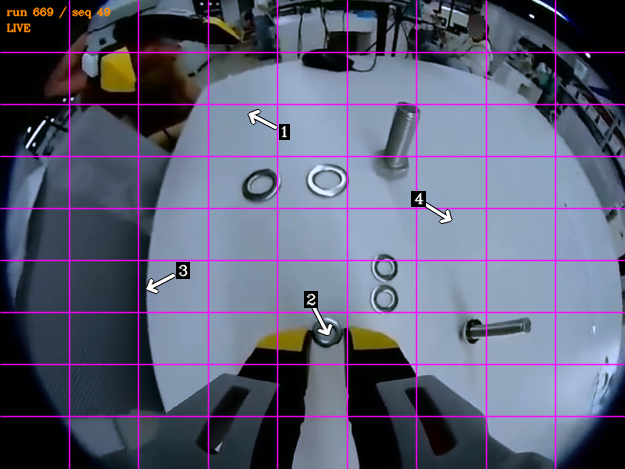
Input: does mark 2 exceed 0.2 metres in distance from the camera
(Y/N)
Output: N
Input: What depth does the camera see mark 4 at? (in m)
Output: 0.152 metres
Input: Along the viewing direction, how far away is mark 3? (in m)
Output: 0.138 metres
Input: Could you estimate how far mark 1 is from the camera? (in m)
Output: 0.232 metres
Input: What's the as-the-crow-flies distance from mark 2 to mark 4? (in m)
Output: 0.134 metres
